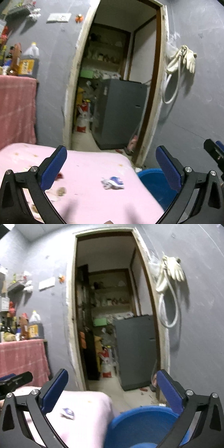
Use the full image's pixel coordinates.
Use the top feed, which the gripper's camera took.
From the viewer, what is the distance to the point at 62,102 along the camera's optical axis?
64.5 centimetres

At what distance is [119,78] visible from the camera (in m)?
1.940

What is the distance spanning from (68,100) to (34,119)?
258 mm

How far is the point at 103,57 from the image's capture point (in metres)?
1.846

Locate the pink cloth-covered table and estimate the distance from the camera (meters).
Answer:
(83, 165), 0.277 meters

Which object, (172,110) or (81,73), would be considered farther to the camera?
(81,73)

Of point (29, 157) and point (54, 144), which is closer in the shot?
point (29, 157)

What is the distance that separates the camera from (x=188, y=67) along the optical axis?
56.3 cm

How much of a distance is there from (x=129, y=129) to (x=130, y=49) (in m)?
1.553

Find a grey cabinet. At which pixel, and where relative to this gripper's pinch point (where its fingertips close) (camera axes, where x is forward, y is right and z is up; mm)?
(121, 113), offset (1064, 114, 17)

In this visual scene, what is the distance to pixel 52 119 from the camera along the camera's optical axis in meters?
0.642

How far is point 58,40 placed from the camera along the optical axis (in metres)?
0.525

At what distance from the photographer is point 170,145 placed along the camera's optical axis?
0.790m

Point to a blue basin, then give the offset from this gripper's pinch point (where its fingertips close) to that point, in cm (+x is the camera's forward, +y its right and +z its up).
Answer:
(154, 182), offset (28.4, 22.0, -31.5)

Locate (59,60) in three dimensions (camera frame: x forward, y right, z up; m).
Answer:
(0.570, -0.341, 0.341)

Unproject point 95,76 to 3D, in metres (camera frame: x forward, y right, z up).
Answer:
(1.765, -0.285, 0.621)

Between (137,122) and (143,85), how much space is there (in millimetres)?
455

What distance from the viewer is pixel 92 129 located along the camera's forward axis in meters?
1.611

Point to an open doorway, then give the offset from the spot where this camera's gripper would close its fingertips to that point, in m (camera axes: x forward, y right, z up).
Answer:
(114,89), offset (0.969, 0.034, 0.273)

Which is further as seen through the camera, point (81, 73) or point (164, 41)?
point (81, 73)

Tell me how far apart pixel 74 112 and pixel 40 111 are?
0.928m
